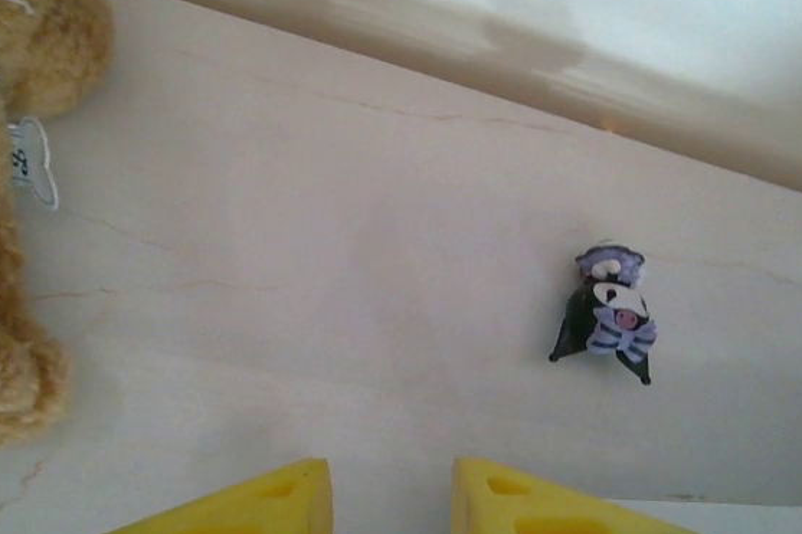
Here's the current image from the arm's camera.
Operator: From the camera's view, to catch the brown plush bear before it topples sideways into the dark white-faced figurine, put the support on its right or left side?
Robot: right
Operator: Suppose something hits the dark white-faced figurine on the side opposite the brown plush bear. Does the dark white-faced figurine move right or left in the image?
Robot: left
